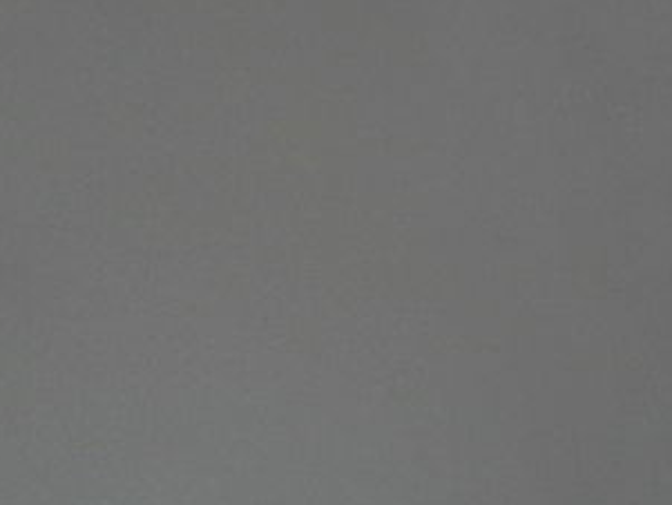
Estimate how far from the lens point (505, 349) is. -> 33.7 cm.
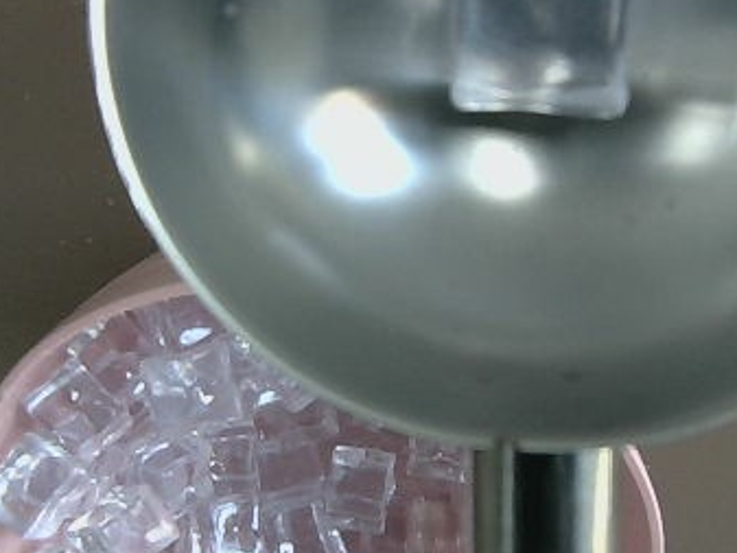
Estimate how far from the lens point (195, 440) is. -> 32.1 cm.
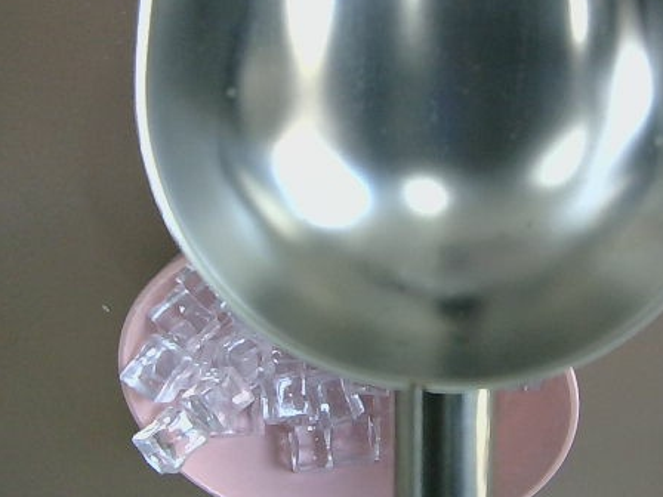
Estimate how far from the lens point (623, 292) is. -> 10.7 cm.
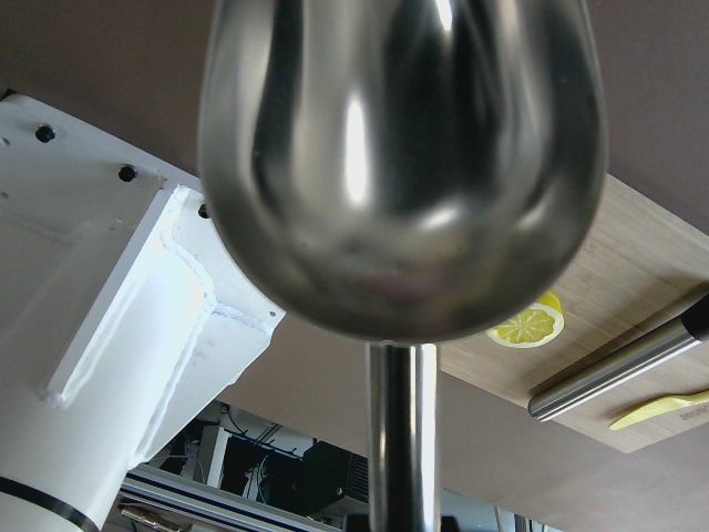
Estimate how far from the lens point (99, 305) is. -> 32.9 cm.
